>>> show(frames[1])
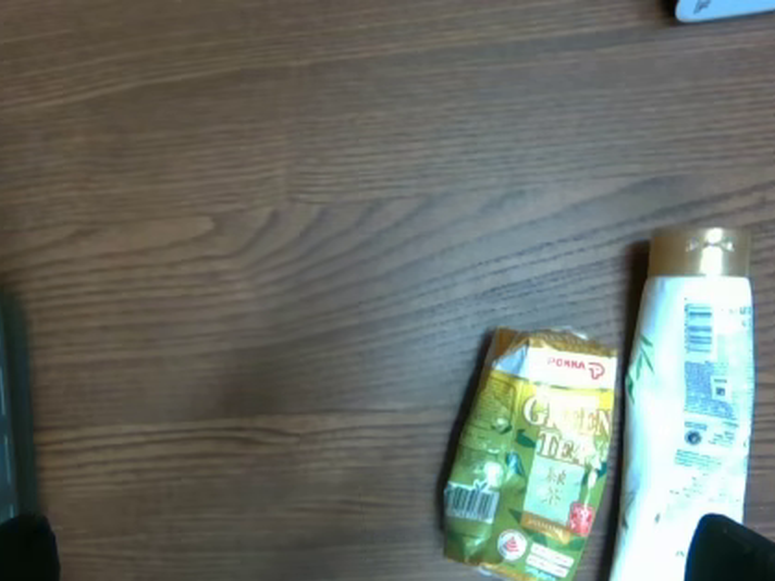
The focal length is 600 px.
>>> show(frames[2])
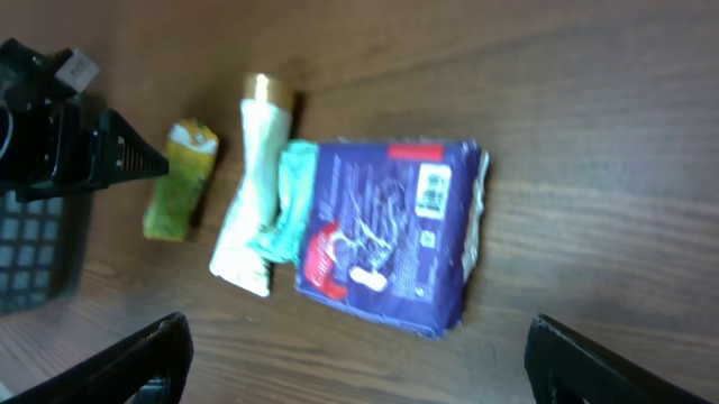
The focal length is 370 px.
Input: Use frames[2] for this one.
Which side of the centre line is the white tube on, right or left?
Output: left
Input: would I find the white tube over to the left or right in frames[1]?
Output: right
